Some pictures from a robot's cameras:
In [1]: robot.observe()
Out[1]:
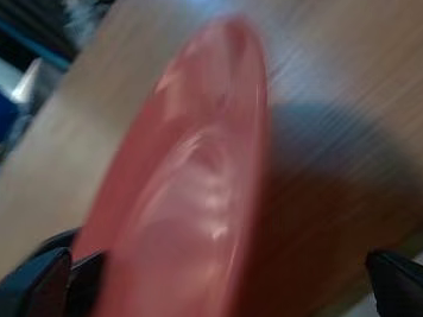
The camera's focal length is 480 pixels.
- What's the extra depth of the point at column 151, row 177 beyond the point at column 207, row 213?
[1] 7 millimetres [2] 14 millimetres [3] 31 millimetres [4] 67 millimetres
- [4]
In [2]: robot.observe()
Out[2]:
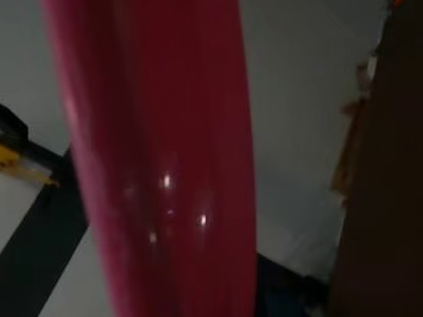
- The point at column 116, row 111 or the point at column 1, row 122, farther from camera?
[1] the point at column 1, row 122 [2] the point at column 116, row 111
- [1]
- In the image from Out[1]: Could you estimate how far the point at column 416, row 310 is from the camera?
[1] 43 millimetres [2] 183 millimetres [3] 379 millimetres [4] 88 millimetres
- [4]
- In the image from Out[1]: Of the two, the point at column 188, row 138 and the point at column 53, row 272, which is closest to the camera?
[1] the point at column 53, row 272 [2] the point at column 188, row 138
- [1]
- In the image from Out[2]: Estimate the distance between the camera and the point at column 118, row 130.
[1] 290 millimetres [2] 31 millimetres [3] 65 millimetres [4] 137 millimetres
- [3]
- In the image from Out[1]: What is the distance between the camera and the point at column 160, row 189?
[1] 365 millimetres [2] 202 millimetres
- [2]
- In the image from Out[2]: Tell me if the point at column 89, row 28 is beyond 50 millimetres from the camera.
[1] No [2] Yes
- [2]
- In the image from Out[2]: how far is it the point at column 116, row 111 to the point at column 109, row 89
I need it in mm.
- 3 millimetres.
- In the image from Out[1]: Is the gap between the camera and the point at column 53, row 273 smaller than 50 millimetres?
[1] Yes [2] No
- [2]
